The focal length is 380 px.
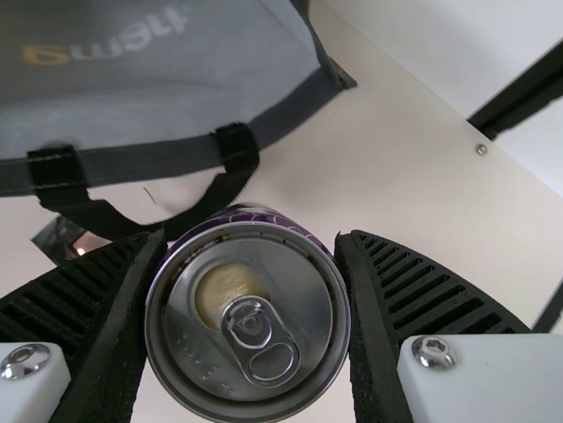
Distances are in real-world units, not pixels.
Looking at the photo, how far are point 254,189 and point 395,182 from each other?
0.159 metres

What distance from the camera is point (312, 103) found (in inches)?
9.89

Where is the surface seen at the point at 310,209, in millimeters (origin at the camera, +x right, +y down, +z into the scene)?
(31, -2, 408)

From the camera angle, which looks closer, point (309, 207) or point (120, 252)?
point (120, 252)

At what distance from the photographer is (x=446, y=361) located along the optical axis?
63 mm

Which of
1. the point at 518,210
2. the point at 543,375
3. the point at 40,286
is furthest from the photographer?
the point at 518,210

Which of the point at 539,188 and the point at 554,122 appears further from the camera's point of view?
the point at 539,188

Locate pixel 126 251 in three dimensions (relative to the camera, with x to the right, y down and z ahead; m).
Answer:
(-0.043, 0.011, 0.104)

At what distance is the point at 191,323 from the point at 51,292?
0.034 m

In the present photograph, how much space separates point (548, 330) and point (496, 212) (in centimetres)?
13.7

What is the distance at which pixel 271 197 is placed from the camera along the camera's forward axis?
1.333 feet

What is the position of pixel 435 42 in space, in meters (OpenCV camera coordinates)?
(0.164, -0.180, 0.400)

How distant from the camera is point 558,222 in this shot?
16.93 inches

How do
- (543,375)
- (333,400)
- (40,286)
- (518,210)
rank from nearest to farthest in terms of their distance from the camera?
(543,375) → (40,286) → (333,400) → (518,210)

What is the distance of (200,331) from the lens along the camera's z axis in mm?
98

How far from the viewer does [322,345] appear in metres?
0.100

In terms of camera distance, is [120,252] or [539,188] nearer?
[120,252]

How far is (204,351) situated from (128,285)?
2.6 cm

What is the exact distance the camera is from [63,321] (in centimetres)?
7.9

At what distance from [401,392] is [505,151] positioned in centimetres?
46.3

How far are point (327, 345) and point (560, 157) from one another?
0.424 m

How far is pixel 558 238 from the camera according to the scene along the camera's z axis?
16.76 inches

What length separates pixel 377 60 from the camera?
17.99 inches
